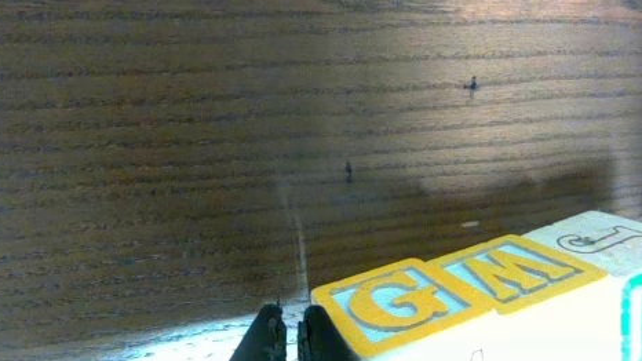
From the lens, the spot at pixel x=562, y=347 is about 0.096 metres away.
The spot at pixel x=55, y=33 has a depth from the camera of 0.078 metres.
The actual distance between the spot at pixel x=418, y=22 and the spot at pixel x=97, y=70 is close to 0.070 metres.
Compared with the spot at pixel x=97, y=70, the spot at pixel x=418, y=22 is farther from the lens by 0.022 metres.
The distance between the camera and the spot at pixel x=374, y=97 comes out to 0.103 metres.
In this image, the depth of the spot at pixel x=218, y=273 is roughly 0.098 metres.
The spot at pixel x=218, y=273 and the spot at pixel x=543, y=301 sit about 0.067 metres from each other.
